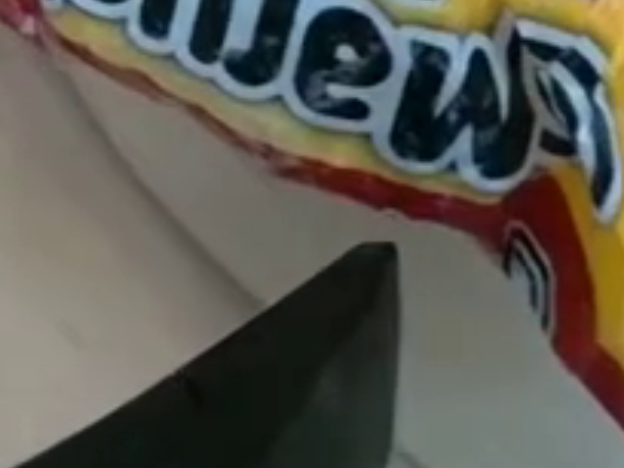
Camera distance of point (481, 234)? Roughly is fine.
around 4 inches

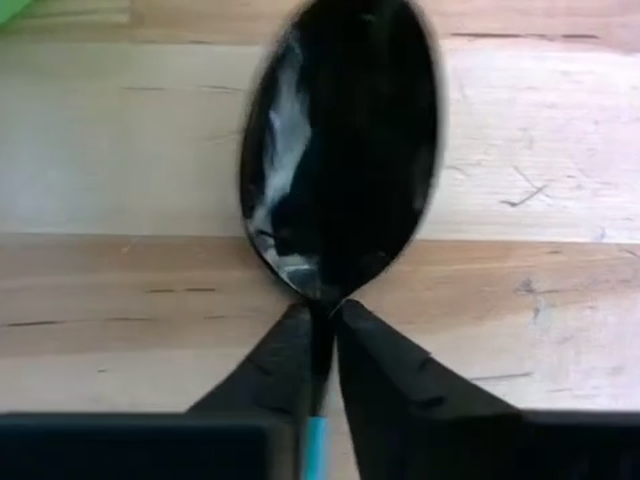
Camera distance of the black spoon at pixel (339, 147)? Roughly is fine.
around 3 inches

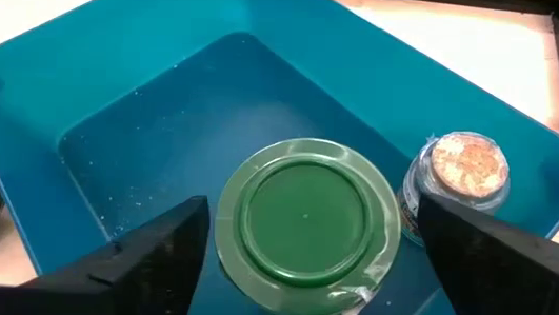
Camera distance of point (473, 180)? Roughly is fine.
around 5 inches

